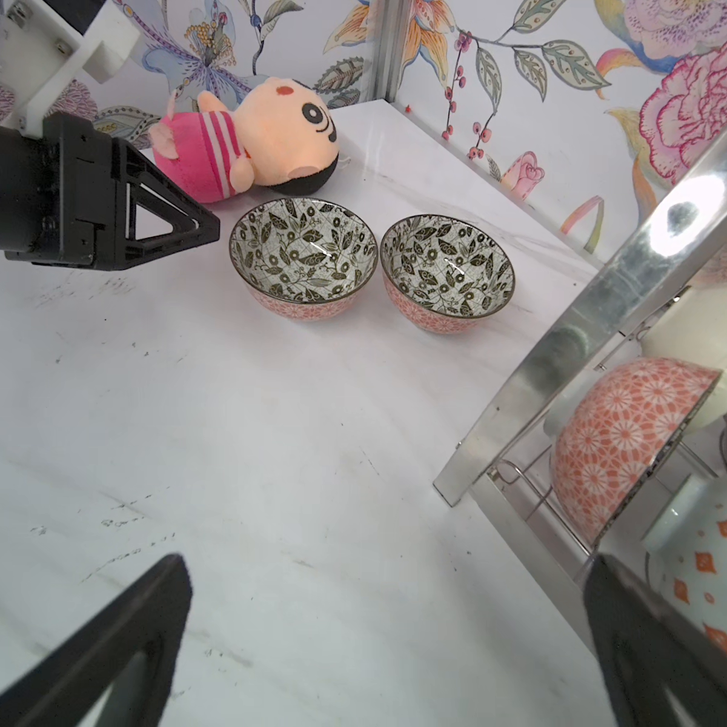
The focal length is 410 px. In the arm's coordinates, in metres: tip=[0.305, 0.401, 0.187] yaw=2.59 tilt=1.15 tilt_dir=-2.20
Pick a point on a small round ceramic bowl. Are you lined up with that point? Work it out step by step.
Small round ceramic bowl: at (449, 278)
Spot straight below the gripper: (328, 646)
Gap right in the picture ≈ 0.096 m
Gap up in the picture ≈ 0.274 m
Picture right, in the arm's axes = (cos(yaw), sin(yaw)) = (cos(2.59), sin(2.59)) = (-0.852, 0.524)
Picture up, in the arm's axes = (-sin(yaw), cos(yaw)) = (-0.524, -0.852)
Move = gap right × picture right + gap up × picture up = 0.096 × (-0.852, 0.524) + 0.274 × (-0.524, -0.852) = (-0.225, -0.183) m
Target = tip + move = (0.305, 0.401) + (-0.225, -0.183) = (0.080, 0.218) m
Distance to move = √((-0.225)² + (-0.183)²) = 0.290 m
Lined up (within 0.02 m)? 0.290 ≥ 0.02, so no
